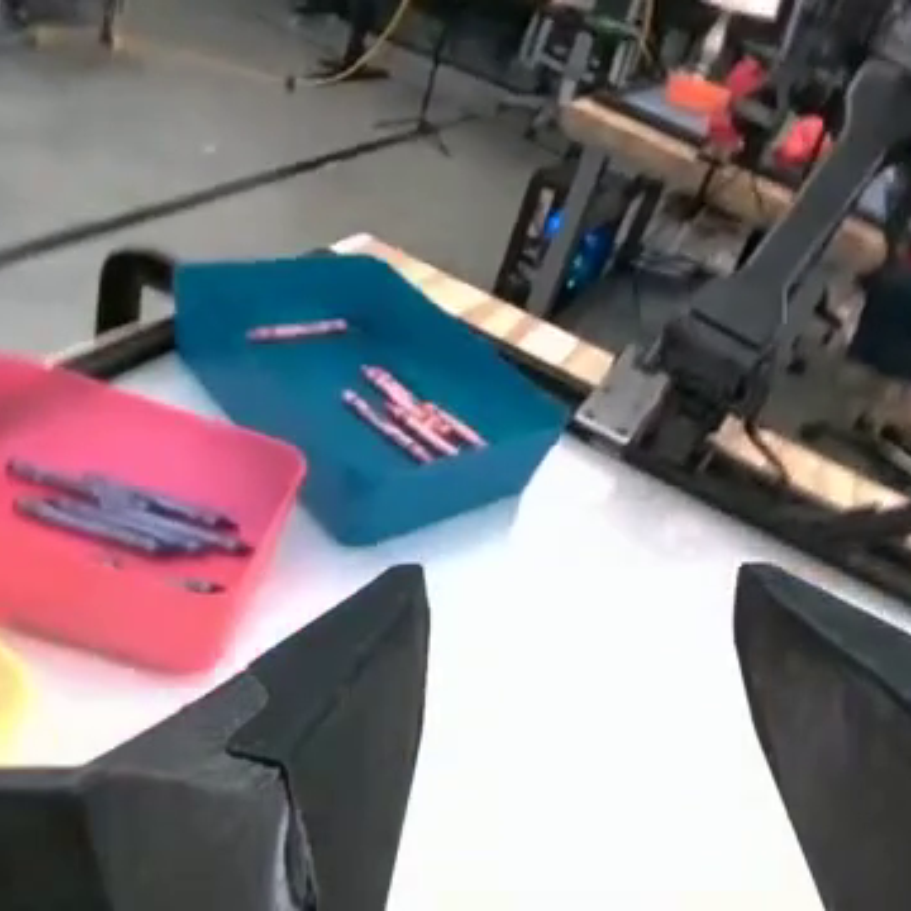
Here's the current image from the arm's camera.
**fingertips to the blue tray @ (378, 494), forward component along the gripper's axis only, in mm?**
366 millimetres

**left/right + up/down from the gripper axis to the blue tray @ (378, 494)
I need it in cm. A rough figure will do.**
9 centimetres left, 13 centimetres down

